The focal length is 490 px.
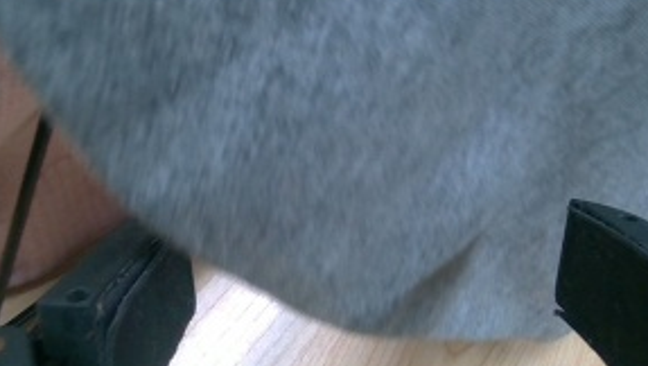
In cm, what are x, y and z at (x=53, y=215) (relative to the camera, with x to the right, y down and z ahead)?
(-8.5, 1.0, 15.3)

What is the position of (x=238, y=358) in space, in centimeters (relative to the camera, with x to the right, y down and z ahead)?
(-3.0, 6.1, 16.8)

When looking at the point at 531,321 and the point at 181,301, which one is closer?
the point at 181,301

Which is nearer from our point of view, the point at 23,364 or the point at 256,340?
the point at 23,364

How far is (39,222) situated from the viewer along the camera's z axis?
14.9 centimetres

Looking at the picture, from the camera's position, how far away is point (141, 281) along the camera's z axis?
0.241ft

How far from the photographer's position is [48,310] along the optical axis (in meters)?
0.061

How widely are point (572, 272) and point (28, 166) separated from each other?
5.11 inches

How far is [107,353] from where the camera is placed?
64 millimetres

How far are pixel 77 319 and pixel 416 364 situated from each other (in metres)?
0.148

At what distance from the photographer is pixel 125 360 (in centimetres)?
6.8

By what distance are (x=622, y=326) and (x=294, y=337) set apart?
0.120 metres

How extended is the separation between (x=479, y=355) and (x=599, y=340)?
0.375 ft

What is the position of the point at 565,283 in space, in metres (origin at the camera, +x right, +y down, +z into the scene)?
(0.048, 0.020, 0.096)

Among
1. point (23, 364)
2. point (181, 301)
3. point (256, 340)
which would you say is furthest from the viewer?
point (256, 340)

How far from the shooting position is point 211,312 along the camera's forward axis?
176mm

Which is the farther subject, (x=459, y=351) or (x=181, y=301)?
(x=459, y=351)

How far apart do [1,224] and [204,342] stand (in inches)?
2.89

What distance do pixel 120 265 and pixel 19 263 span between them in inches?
4.19

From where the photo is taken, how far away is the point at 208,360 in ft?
0.542

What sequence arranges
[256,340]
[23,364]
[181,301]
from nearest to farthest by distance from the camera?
1. [23,364]
2. [181,301]
3. [256,340]

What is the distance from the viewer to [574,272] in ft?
0.305

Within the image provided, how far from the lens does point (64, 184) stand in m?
0.150
